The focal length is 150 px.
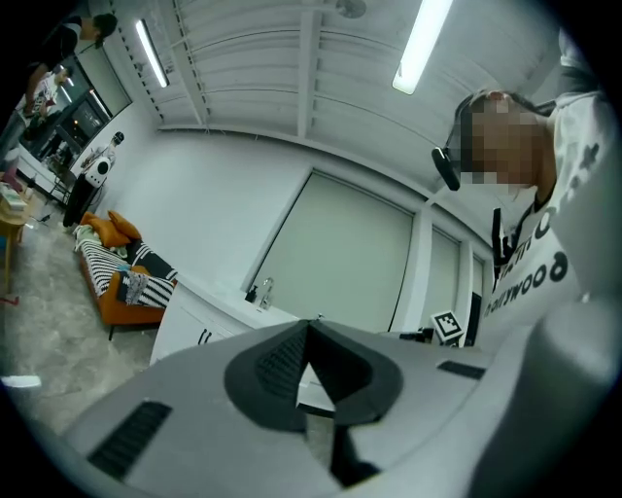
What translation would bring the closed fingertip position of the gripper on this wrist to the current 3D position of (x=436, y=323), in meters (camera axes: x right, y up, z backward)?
(0.258, -0.101, -0.124)

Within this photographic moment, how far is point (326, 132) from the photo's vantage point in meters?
1.590

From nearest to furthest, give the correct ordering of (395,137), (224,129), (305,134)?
(395,137) → (305,134) → (224,129)

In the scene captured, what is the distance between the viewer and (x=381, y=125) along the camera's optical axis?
4.085ft

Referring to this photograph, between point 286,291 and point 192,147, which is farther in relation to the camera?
point 192,147

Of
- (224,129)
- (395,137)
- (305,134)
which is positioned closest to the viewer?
(395,137)

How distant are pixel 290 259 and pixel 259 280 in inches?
14.73

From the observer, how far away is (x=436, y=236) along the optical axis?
1.745 meters

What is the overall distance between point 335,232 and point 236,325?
4.257ft

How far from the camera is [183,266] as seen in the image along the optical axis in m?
1.208

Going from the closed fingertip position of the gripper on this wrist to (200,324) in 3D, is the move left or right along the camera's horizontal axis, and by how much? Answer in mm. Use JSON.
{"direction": "left", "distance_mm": 644}

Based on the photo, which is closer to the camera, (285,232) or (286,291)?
(286,291)

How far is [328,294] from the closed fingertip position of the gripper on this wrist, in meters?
1.390

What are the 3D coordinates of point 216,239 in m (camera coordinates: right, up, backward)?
(-0.939, 0.102, -1.320)

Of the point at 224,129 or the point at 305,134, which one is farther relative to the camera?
the point at 224,129

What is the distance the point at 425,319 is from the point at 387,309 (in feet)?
1.864

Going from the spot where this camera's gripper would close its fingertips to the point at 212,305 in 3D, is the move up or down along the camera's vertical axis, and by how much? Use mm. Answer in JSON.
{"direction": "down", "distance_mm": 266}

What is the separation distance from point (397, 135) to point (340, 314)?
2045 mm

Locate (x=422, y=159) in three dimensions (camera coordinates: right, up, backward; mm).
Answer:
(1334, 1088, -1341)

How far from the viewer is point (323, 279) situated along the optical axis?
1.469 m

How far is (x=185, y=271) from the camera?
1.196 metres

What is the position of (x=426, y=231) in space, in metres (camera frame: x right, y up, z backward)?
(1.447, 0.225, -1.560)

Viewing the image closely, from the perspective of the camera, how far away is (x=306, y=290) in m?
1.426

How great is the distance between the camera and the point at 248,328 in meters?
0.710

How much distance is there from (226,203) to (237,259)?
666 mm

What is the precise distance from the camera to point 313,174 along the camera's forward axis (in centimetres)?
186.7

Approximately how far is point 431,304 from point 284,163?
2.542 meters
